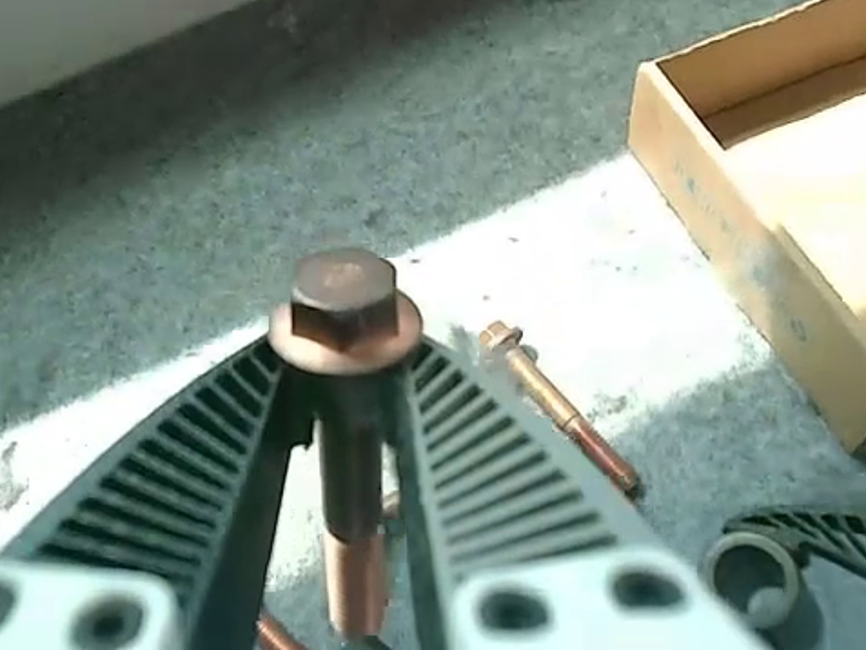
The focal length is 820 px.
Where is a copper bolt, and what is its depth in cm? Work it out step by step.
Pixel: (500, 340)
Opposite edges: (489, 325), (638, 484)
Size in pixels = sqrt((638 - 489)**2 + (484 - 325)**2) = 218 px
Real size ~ 7.9 cm
Distance = focal length * real size / size in pixels = 820 * 7.9 / 218 = 29.7 cm
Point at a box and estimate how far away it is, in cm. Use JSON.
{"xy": [781, 131], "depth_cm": 36.3}
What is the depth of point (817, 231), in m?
0.333
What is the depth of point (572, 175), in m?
0.370
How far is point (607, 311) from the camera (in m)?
0.329
